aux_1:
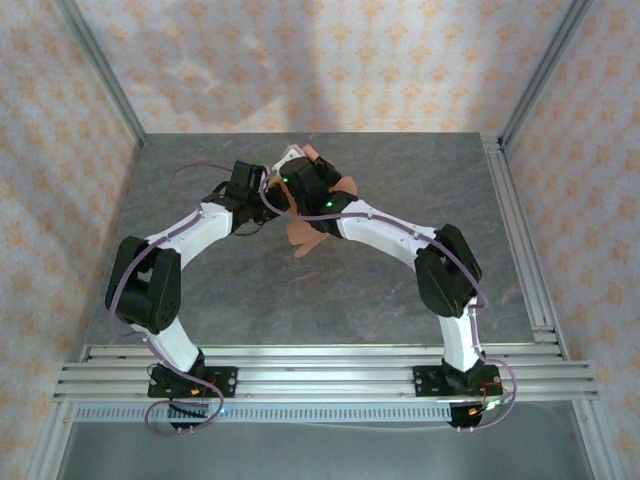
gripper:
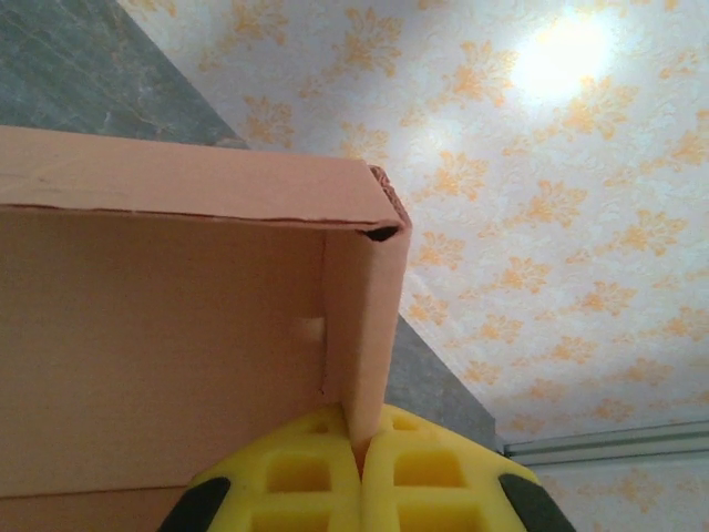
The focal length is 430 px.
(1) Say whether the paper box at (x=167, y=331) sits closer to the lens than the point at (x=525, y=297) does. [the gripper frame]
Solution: Yes.
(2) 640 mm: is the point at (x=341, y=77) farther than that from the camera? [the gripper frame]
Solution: No.
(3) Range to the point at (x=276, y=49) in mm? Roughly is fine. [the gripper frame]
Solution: Looks like 365 mm.
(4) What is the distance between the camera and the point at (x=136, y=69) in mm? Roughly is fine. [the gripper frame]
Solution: 354 mm or so.
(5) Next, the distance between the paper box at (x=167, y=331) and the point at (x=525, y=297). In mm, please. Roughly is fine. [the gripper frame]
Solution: Estimated: 448 mm.
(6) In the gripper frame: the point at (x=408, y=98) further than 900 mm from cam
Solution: No.
